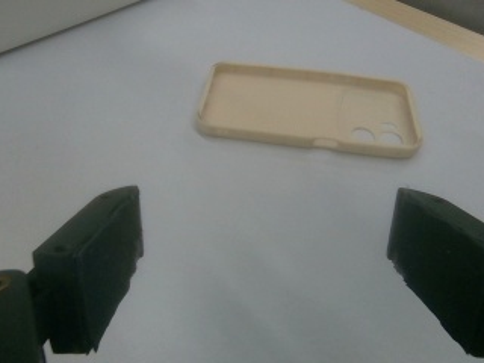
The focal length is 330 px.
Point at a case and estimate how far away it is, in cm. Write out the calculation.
Pixel: (309, 111)
Opposite edges: (203, 96), (418, 122)
Size in pixels = sqrt((418 - 203)^2 + (122 - 96)^2) = 217 px
Real size: about 16.6 cm
Distance from the camera = focal length * real size / size in pixels = 330 * 16.6 / 217 = 25.2 cm
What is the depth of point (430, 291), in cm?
8.2
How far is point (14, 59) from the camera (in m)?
0.30
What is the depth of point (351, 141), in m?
0.24
